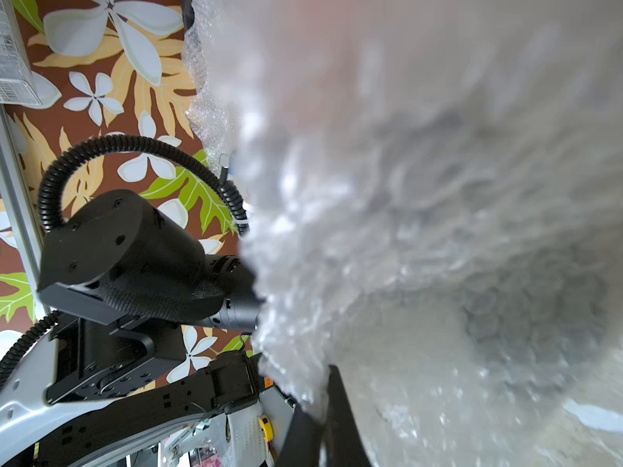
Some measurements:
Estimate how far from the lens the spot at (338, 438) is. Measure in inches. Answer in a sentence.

Looking through the camera, the spot at (338, 438) is about 2.5 in away.

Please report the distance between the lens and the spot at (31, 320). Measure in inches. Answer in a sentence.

The spot at (31, 320) sits 22.0 in from the camera.

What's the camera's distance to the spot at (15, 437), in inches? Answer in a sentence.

From where the picture was taken, the spot at (15, 437) is about 8.3 in away.

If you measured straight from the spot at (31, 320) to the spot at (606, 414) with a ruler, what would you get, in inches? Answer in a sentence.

The spot at (31, 320) and the spot at (606, 414) sit about 33.3 in from each other.

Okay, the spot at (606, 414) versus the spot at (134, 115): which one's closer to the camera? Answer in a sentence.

Of the spot at (606, 414) and the spot at (134, 115), the shallower in depth is the spot at (606, 414).

